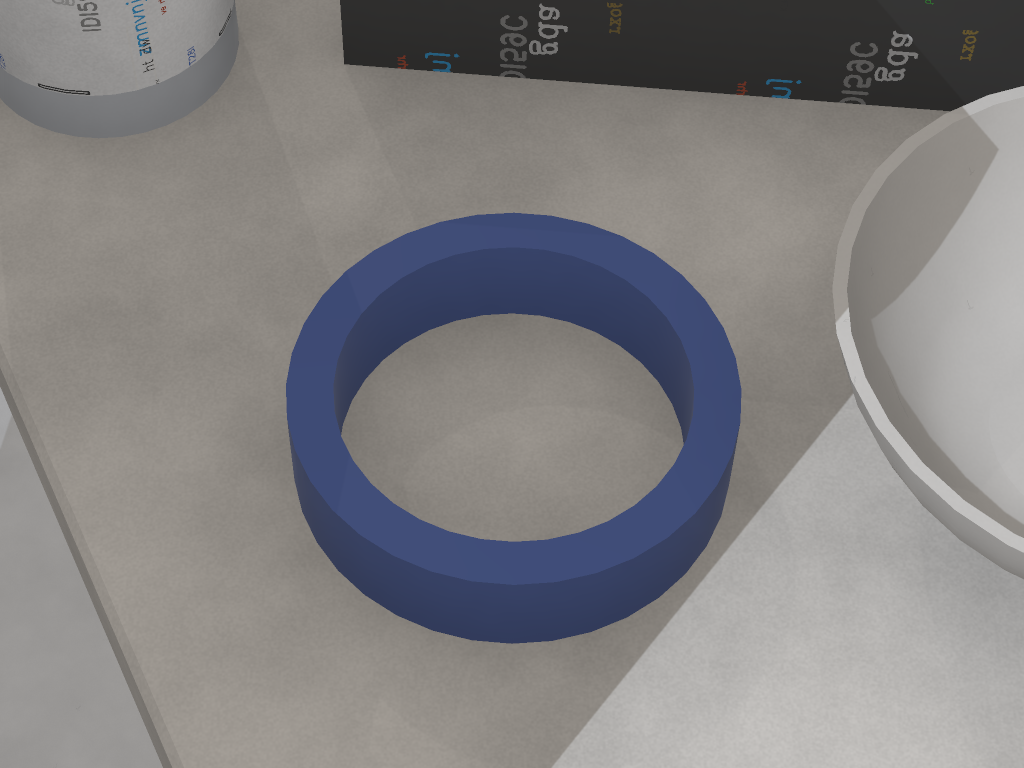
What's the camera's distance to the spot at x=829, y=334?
Around 493 mm

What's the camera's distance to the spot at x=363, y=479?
Around 439 mm

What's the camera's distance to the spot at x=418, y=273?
Around 472 mm

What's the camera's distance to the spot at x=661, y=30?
Around 519 mm

